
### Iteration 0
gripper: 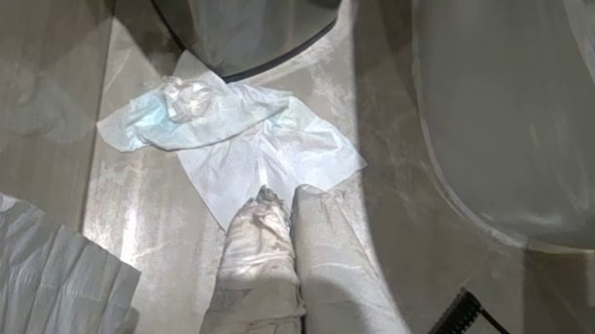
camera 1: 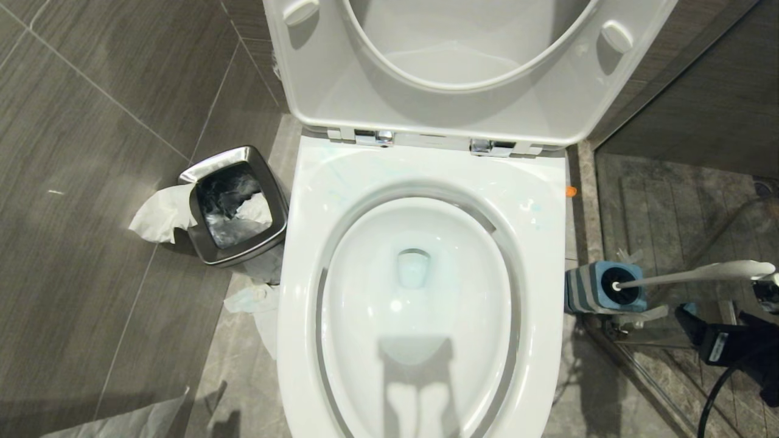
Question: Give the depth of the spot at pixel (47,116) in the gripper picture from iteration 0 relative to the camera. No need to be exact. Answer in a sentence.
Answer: The distance from the camera to the spot at pixel (47,116) in the gripper picture from iteration 0 is 52 cm.

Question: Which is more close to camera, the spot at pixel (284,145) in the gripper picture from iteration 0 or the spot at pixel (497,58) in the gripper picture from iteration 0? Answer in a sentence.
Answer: From the camera's viewpoint, the closer of the spot at pixel (284,145) in the gripper picture from iteration 0 and the spot at pixel (497,58) in the gripper picture from iteration 0 is the spot at pixel (497,58) in the gripper picture from iteration 0.


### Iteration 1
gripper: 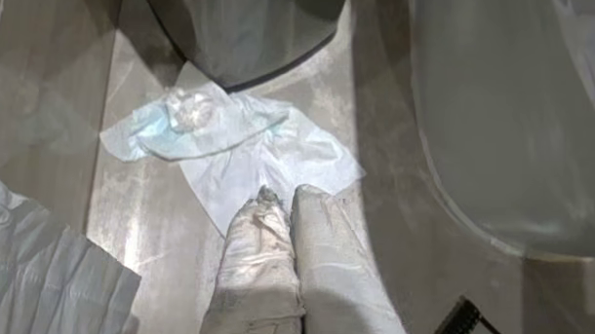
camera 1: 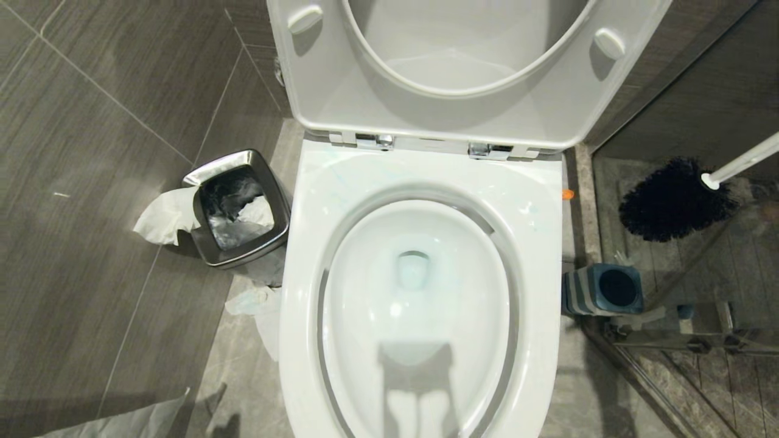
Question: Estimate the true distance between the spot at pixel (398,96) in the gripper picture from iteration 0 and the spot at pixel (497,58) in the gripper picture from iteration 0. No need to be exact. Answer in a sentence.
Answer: The distance separating the spot at pixel (398,96) in the gripper picture from iteration 0 and the spot at pixel (497,58) in the gripper picture from iteration 0 is roughly 17 cm.

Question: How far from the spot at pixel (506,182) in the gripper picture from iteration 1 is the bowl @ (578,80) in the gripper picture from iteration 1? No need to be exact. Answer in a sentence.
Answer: The segment joining the bowl @ (578,80) in the gripper picture from iteration 1 and the spot at pixel (506,182) in the gripper picture from iteration 1 has a length of 27 cm.

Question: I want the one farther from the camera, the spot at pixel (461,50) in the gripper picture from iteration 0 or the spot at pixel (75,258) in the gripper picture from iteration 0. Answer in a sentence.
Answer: For the spot at pixel (461,50) in the gripper picture from iteration 0 versus the spot at pixel (75,258) in the gripper picture from iteration 0, the deeper object is the spot at pixel (461,50) in the gripper picture from iteration 0.

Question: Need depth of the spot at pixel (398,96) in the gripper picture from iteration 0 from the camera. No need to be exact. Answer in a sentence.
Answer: The spot at pixel (398,96) in the gripper picture from iteration 0 lies at roughly 72 cm from the camera.

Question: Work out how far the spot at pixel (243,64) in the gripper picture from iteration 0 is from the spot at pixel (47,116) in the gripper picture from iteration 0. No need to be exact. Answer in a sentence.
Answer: In the real scene, the spot at pixel (243,64) in the gripper picture from iteration 0 and the spot at pixel (47,116) in the gripper picture from iteration 0 are separated by 21 cm, point to point.

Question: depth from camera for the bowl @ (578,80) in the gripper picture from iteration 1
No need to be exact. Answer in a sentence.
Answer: The range from the camera to the bowl @ (578,80) in the gripper picture from iteration 1 is 35 cm.

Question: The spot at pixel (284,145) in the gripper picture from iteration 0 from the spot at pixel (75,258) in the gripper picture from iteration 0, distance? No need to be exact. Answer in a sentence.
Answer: The direct distance between the spot at pixel (284,145) in the gripper picture from iteration 0 and the spot at pixel (75,258) in the gripper picture from iteration 0 works out to 41 cm.

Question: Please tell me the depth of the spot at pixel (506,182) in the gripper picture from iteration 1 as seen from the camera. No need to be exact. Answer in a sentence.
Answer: Relative to the camera, the spot at pixel (506,182) in the gripper picture from iteration 1 sits at a depth of 61 cm.

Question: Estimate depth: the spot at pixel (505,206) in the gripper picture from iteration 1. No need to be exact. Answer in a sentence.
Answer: The spot at pixel (505,206) in the gripper picture from iteration 1 sits 63 cm from the camera.

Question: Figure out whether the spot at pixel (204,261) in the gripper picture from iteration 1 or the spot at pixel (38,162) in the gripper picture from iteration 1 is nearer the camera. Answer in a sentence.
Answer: Looking at the spot at pixel (38,162) in the gripper picture from iteration 1 and the spot at pixel (204,261) in the gripper picture from iteration 1, what sits nearer the lens is the spot at pixel (38,162) in the gripper picture from iteration 1.

